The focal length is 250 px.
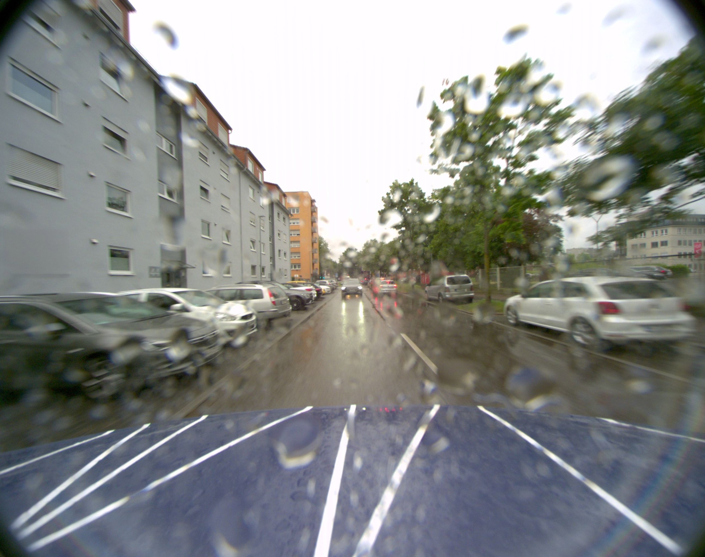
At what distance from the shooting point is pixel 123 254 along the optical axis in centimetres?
1148

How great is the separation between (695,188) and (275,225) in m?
33.6

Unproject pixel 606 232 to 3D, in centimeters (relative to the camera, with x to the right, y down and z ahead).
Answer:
(1015, -194, 996)

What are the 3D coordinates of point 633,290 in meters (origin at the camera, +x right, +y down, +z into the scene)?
(5.51, 0.19, 4.88)

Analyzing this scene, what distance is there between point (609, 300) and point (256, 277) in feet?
87.5

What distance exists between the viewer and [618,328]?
4568mm

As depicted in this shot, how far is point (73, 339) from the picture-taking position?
3.35 metres

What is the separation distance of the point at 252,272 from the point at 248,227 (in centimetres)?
459

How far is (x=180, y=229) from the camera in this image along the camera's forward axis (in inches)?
608

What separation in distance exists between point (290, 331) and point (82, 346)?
518 centimetres

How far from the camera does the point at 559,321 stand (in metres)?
5.69

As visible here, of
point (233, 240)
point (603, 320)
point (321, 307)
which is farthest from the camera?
point (233, 240)

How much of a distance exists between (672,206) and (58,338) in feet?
54.3

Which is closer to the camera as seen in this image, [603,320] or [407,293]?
[603,320]

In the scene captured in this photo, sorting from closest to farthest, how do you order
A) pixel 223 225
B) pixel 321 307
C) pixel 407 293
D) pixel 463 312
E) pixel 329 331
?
pixel 329 331 → pixel 463 312 → pixel 321 307 → pixel 223 225 → pixel 407 293

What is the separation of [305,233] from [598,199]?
57840mm

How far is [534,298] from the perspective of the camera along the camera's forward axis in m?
6.56

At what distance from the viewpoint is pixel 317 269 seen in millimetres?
65112

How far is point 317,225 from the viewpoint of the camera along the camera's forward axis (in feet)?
237

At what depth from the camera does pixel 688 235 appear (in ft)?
259

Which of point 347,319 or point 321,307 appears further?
point 321,307

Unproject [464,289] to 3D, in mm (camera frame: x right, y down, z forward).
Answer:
(5880, 452, 13118)

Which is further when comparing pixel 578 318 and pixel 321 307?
pixel 321 307
